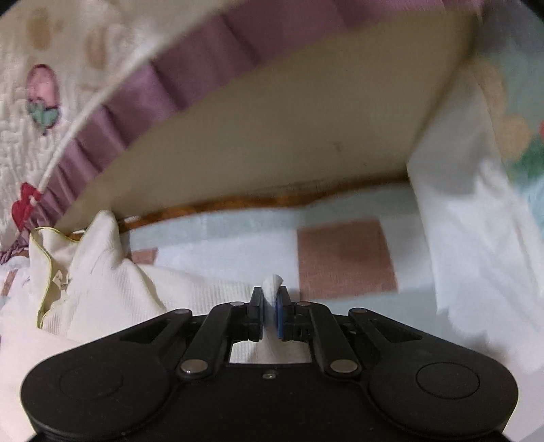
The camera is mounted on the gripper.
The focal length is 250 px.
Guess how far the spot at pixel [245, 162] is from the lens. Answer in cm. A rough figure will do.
around 21 cm
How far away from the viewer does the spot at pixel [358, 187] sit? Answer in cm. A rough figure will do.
around 22 cm
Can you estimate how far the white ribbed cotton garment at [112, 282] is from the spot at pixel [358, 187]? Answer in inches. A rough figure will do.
around 9 in
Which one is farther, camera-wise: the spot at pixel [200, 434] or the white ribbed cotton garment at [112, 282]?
the white ribbed cotton garment at [112, 282]
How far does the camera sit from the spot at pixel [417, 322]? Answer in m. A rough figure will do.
around 0.13 m
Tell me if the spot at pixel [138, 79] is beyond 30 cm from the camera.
no
